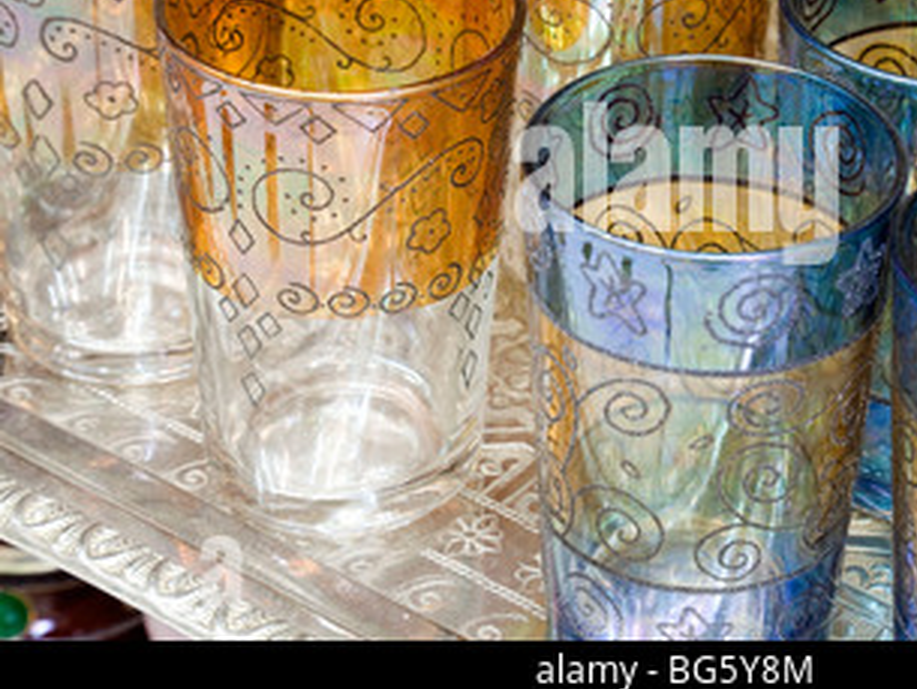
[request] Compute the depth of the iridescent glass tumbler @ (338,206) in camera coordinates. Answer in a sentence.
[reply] It's about 22.5 in away.
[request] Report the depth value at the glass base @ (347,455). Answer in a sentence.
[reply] The glass base @ (347,455) sits about 24.3 in away.
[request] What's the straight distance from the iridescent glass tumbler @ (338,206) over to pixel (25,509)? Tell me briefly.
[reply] Roughly 3.6 in in a straight line.
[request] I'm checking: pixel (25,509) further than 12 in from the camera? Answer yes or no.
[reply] Yes.
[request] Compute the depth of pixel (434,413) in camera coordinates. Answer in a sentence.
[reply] The camera is 24.2 in from pixel (434,413).
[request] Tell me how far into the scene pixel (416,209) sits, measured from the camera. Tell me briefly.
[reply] 22.8 in or so.
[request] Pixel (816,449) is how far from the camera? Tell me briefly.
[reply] About 21.6 in from the camera.
